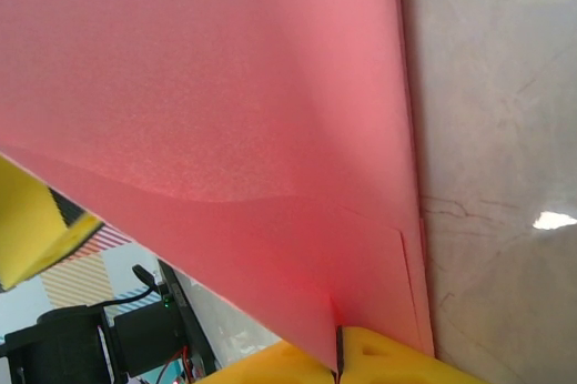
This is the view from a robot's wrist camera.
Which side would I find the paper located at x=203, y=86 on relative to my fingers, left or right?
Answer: Left!
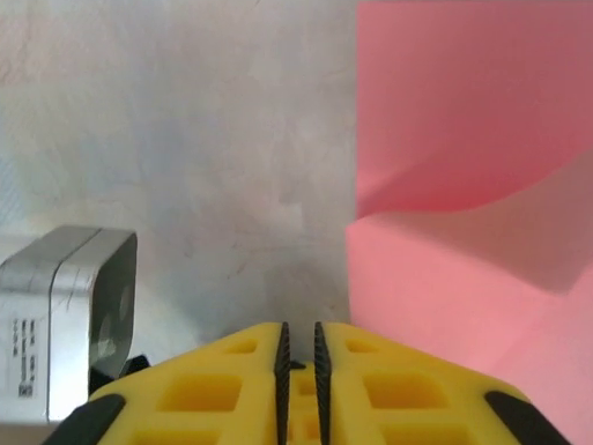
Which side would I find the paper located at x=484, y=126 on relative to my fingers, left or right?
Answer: Right!
